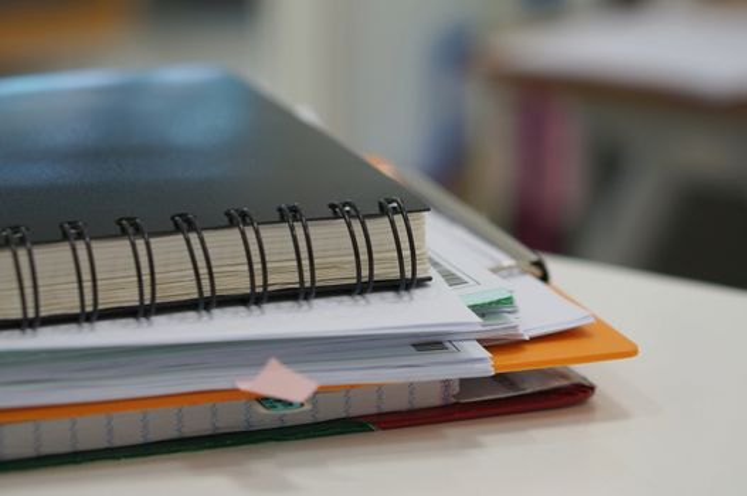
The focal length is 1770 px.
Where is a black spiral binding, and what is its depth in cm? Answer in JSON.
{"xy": [72, 240], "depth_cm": 35.8}
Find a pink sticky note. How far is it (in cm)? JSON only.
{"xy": [279, 383], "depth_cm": 35.9}
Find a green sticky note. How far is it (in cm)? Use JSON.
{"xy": [488, 299], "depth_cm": 38.6}
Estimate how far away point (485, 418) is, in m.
0.393
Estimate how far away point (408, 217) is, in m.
0.384
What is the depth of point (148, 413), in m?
0.368
